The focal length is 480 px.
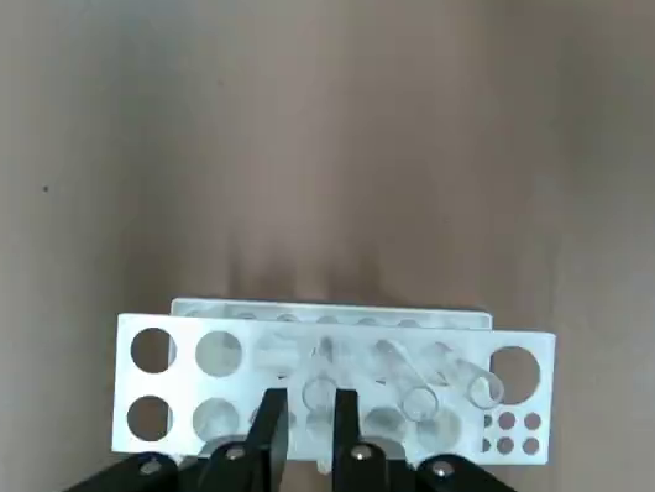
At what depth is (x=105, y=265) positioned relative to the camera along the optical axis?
329 millimetres

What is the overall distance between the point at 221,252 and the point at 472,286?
0.176 meters

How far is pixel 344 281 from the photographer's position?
0.332 m

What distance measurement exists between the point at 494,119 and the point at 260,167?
168mm

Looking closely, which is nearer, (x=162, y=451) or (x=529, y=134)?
(x=162, y=451)

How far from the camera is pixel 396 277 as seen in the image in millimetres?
333

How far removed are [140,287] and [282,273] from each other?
9.7 centimetres

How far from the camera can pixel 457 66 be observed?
0.336m

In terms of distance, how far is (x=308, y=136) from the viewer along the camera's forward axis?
0.333m

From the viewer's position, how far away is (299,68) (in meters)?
0.334

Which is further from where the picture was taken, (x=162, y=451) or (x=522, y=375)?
(x=522, y=375)

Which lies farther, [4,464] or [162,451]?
[4,464]

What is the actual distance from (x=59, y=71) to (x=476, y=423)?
0.345m

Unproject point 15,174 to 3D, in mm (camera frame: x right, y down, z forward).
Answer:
(-212, -48, 330)

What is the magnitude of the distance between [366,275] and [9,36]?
0.958 ft

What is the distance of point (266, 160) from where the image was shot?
0.333 metres

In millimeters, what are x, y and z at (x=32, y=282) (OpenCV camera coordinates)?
(-201, 25, 328)

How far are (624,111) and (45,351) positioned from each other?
439 mm

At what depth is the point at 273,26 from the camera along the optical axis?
1.099 ft

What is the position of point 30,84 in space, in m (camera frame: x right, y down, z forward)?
(-0.202, -0.110, 0.331)

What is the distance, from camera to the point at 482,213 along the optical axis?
334 millimetres
